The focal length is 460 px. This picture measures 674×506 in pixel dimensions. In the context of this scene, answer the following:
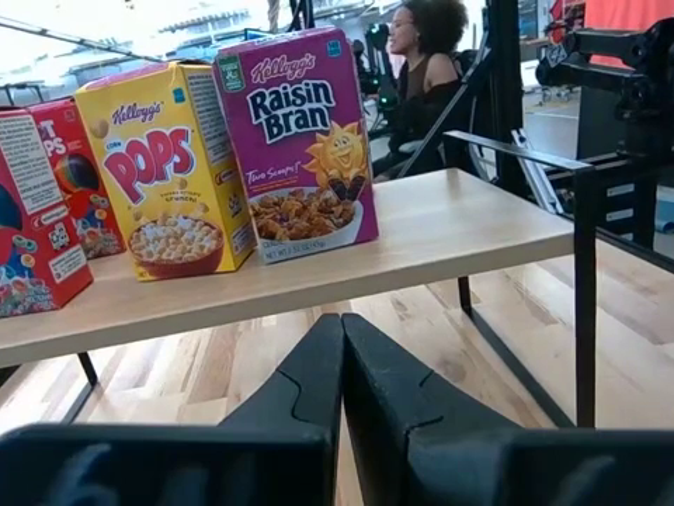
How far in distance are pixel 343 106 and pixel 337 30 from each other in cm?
4.0

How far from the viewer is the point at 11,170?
248 mm

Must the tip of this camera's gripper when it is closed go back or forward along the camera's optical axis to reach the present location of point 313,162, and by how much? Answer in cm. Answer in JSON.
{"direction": "forward", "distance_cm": 15.7}

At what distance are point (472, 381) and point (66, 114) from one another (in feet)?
1.245

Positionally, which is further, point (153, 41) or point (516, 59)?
point (153, 41)

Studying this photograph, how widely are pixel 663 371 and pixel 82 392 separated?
51.8 cm

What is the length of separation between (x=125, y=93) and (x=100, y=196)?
0.132m

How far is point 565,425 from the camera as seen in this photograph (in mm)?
317

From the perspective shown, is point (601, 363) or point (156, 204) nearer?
point (156, 204)

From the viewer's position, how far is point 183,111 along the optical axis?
24.6 centimetres

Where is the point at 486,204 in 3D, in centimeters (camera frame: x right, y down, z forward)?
(9.9, -3.2, 31.1)

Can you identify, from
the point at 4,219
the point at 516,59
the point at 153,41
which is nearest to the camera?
the point at 4,219

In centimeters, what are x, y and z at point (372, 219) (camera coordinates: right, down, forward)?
(2.1, -2.0, 28.2)

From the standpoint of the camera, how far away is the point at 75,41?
4055 millimetres

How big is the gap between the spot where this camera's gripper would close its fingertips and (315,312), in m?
0.422

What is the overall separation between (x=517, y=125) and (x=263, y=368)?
0.574 meters

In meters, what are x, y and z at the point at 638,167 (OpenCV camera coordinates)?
(0.511, -0.144, 0.809)

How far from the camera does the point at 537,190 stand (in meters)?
0.728

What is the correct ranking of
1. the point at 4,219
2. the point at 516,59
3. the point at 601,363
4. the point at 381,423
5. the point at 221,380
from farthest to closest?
the point at 516,59 → the point at 221,380 → the point at 601,363 → the point at 4,219 → the point at 381,423

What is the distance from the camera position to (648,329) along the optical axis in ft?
1.322

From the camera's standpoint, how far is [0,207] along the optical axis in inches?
9.87

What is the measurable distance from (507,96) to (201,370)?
0.612m

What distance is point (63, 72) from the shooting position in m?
4.143

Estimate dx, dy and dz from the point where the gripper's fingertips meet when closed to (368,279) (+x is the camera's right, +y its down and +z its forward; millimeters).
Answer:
(14, -6, 134)

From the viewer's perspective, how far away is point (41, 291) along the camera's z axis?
270 millimetres

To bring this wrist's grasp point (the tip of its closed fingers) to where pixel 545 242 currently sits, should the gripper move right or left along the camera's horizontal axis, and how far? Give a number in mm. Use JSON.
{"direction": "right", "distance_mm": 107}
